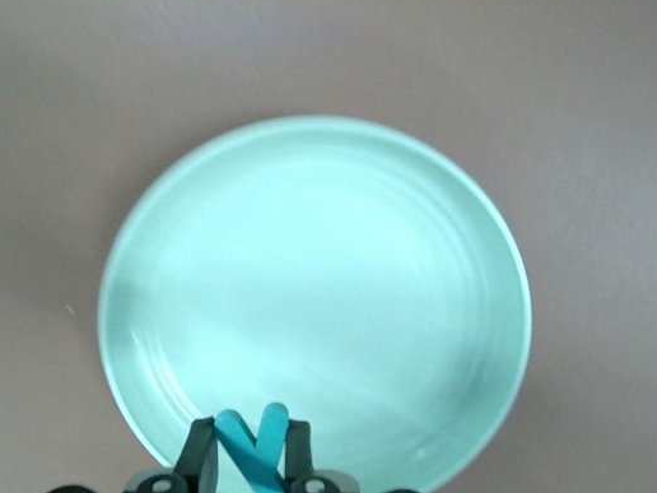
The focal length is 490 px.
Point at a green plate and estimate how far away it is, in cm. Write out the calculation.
Location: (315, 264)
Endpoints: (107, 263), (530, 340)
Span in pixels = √((530 − 107)² + (340 − 263)²) = 430 px
True span ≈ 19.5 cm
Depth = focal length × true span / span in pixels = 490 × 19.5 / 430 = 22.2 cm
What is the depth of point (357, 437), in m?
0.260
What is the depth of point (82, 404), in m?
0.265
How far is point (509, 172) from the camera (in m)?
0.230
